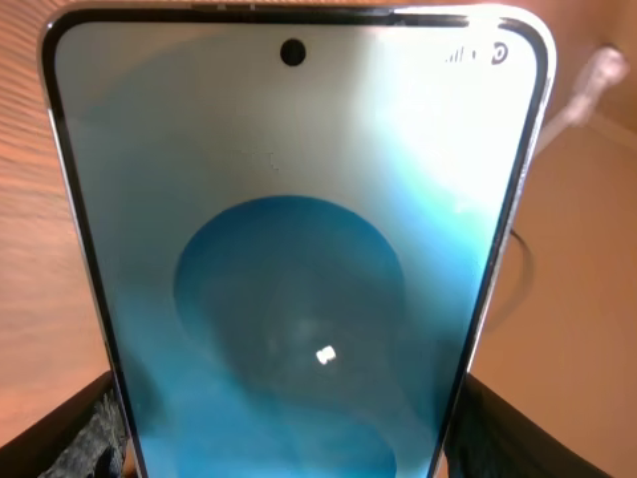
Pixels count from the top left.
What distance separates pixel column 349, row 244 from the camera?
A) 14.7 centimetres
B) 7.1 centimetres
B
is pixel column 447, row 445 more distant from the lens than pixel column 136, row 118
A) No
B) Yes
B
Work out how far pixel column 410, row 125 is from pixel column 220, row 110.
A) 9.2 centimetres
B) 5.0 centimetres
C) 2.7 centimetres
C
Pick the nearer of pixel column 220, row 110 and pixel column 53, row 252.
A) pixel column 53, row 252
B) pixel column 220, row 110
B
